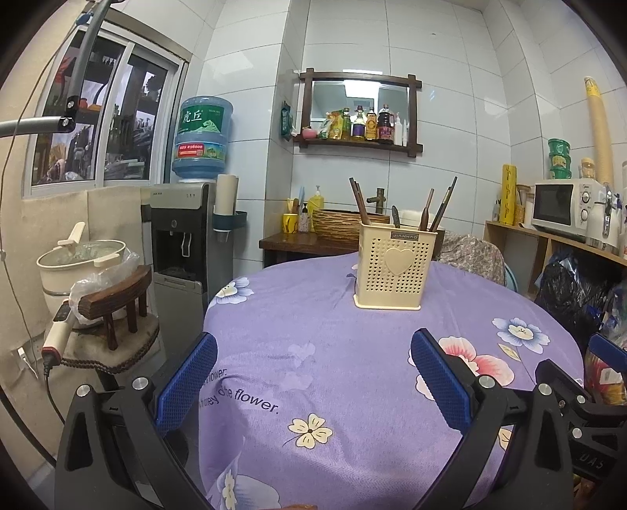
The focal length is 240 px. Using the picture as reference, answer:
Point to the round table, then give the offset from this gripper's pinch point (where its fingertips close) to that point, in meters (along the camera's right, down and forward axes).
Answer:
(333, 353), offset (0.025, 0.083, 0.170)

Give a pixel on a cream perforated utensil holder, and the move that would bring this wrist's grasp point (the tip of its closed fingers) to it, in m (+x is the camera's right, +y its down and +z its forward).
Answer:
(395,266), offset (0.146, -0.028, 0.285)

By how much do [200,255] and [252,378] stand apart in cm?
80.1

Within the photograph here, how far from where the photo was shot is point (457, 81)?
3.441ft

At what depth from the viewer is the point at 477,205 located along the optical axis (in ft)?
4.100

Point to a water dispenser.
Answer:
(184, 231)

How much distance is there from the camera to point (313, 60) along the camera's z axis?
119.8 cm

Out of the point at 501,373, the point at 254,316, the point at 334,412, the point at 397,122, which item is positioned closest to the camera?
the point at 334,412

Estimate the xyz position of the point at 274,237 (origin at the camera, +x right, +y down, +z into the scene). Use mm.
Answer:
(-191, -121, 1140)

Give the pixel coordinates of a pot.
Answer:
(57,277)

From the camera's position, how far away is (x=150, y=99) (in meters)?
0.796

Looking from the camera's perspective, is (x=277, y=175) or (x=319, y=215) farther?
(x=277, y=175)

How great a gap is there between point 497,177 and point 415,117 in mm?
670

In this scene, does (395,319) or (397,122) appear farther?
(397,122)

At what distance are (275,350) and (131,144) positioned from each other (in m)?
1.177

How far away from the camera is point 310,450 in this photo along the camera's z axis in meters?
0.157

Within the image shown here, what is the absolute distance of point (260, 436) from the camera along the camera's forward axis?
169 millimetres

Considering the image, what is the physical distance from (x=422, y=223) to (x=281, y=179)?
0.985 metres

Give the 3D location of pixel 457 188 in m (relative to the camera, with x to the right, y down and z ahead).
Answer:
(0.888, -0.464, 1.255)

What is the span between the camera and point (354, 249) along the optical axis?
1000 millimetres

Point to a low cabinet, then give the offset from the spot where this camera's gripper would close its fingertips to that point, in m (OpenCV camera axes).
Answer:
(298, 243), offset (-0.071, -0.121, 0.918)

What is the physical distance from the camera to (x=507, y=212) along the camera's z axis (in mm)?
1031
